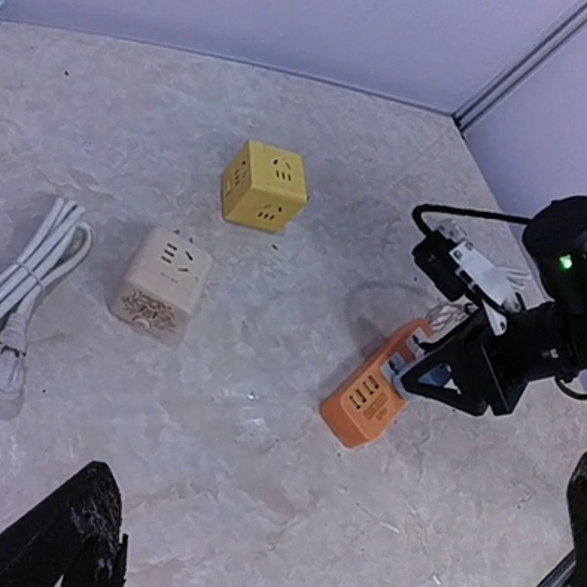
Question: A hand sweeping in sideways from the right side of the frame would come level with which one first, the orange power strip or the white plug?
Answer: the orange power strip

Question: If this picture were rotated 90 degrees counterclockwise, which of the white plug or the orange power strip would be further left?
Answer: the white plug

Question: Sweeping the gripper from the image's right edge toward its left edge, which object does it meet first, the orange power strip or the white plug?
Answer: the orange power strip

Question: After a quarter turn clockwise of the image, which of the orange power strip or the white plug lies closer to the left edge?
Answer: the orange power strip

